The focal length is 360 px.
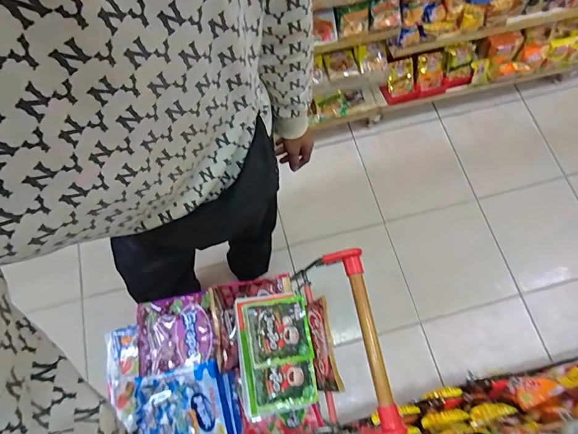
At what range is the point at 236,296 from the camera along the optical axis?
29.55 inches

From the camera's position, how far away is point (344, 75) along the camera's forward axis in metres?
1.25

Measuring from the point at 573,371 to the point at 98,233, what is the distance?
4.190 feet

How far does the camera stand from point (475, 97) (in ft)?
5.38

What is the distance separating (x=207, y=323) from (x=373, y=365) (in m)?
0.33

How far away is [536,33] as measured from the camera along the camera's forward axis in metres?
1.40

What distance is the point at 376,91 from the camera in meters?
1.49

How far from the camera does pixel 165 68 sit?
28.4cm

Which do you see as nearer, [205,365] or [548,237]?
[205,365]

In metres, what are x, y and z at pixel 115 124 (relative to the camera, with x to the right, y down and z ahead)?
(-0.131, -0.070, 0.276)

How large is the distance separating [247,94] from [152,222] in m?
0.20

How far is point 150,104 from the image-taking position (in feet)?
0.96

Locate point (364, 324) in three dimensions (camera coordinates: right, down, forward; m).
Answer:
(0.144, 0.205, 0.695)

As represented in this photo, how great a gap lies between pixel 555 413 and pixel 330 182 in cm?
101.4

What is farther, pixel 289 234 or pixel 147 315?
pixel 289 234

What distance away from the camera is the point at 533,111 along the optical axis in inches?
64.14

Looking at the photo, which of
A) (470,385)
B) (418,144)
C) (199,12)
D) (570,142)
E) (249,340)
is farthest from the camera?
(570,142)

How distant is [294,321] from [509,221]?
3.888ft

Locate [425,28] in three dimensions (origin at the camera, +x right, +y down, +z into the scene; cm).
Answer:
(42.0, -58.0, 112.5)

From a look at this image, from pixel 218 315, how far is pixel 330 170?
94.5 cm

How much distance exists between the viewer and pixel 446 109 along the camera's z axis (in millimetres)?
1635

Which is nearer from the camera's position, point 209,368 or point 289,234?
point 209,368

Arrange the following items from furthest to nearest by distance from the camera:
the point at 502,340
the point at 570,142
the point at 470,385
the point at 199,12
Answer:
1. the point at 570,142
2. the point at 502,340
3. the point at 470,385
4. the point at 199,12
